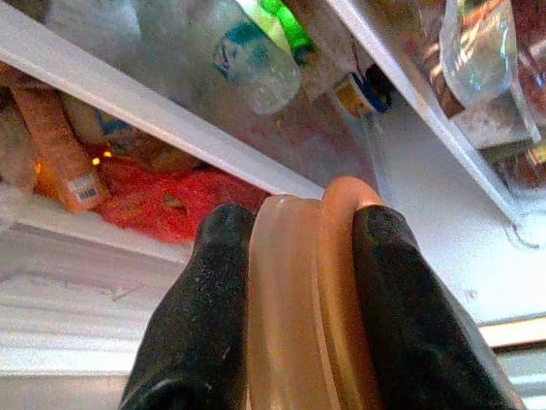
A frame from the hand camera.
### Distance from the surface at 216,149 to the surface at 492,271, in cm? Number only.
36.3

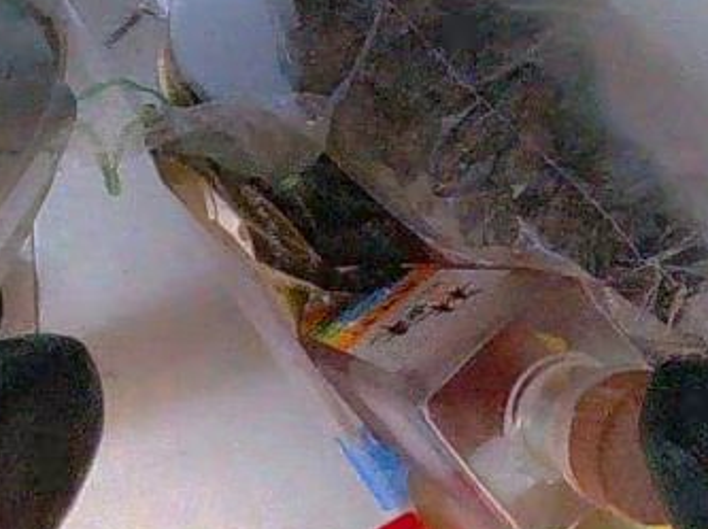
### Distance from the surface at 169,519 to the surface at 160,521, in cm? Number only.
0.6

